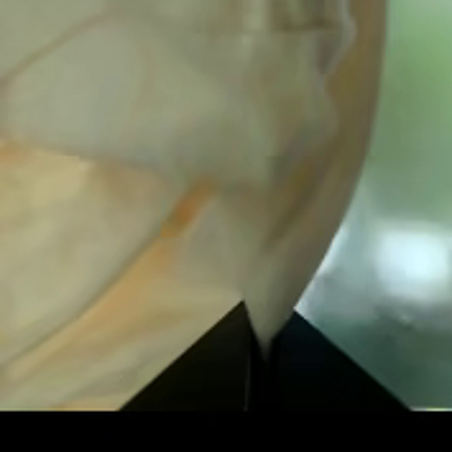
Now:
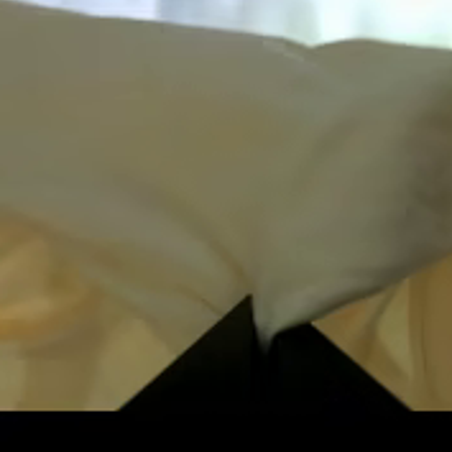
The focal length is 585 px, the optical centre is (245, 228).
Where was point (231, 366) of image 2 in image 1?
on the gripper
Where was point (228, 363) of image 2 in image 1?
on the gripper
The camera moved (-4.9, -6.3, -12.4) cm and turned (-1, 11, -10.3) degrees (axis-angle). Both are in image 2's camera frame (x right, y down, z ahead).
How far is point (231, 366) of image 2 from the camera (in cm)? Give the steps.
In image 1: it moves with the camera, so can't triangulate
Depth ≈ 11.9 cm
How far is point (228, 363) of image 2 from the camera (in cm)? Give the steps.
In image 1: it moves with the camera, so can't triangulate
Depth ≈ 12.0 cm
